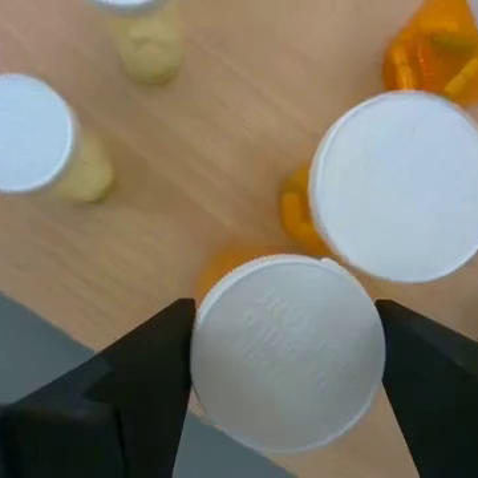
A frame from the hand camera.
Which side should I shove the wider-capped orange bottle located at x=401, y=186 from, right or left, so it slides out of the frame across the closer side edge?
Left.
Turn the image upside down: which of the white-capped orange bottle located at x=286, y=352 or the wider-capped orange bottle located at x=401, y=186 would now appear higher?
The white-capped orange bottle.
